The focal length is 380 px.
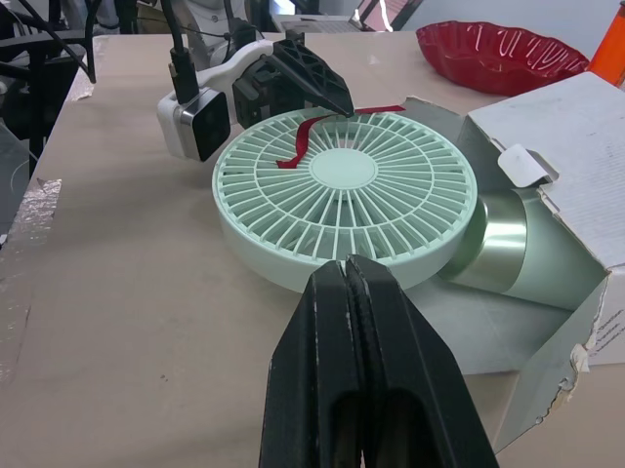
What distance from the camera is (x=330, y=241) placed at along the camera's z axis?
0.185 metres

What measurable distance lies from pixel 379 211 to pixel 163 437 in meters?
0.146

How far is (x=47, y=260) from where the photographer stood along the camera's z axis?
25.1 centimetres

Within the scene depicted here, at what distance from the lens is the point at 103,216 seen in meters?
0.286

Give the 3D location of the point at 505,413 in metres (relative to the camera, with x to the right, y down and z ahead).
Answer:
(0.095, 0.090, 0.191)

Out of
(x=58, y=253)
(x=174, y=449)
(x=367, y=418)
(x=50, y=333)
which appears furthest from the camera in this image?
(x=58, y=253)

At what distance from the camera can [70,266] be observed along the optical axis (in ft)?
0.815

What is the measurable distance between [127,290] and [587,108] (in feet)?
0.996

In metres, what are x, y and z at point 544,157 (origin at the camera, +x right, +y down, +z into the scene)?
(0.131, -0.043, 0.218)

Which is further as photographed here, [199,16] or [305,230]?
[199,16]

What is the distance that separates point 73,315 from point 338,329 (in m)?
0.213

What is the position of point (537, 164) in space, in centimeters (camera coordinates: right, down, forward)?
(12.1, -3.8, 20.9)

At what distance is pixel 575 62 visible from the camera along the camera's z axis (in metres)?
0.528

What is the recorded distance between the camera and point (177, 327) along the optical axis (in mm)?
218

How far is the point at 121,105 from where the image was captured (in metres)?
0.421

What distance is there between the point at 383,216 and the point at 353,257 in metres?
0.109

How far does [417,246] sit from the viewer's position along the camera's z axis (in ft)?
0.610

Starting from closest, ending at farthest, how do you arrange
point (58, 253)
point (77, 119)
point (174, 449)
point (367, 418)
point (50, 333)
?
point (367, 418)
point (174, 449)
point (50, 333)
point (58, 253)
point (77, 119)

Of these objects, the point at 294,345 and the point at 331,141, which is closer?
the point at 294,345

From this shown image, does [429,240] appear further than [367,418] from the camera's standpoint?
Yes

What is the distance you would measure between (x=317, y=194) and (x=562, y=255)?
5.32 inches

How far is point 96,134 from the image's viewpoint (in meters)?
0.375

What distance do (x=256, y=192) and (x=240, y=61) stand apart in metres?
0.130
